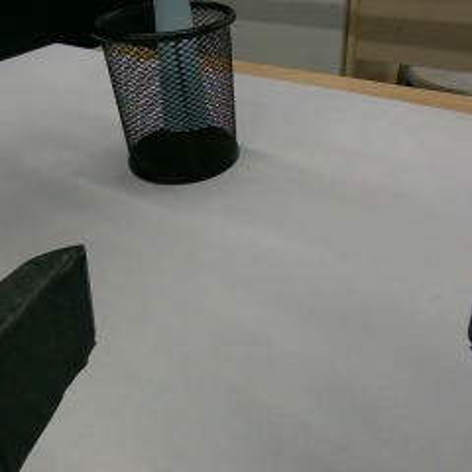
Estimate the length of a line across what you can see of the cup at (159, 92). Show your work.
Actual span ≈ 7.5 cm
Edge pixels: (114, 94), (232, 90)
Span in the image = √((232 − 114)² + (94 − 90)²) = 118 px
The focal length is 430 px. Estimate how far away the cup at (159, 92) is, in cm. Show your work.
Depth = focal length × actual span / span in the image = 430 × 7.5 / 118 = 27.3 cm
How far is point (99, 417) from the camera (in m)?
0.16
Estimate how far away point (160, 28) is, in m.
0.28
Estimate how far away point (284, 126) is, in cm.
35.5
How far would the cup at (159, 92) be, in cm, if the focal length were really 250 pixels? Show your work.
Depth = focal length × actual span / span in the image = 250 × 7.5 / 118 = 15.9 cm
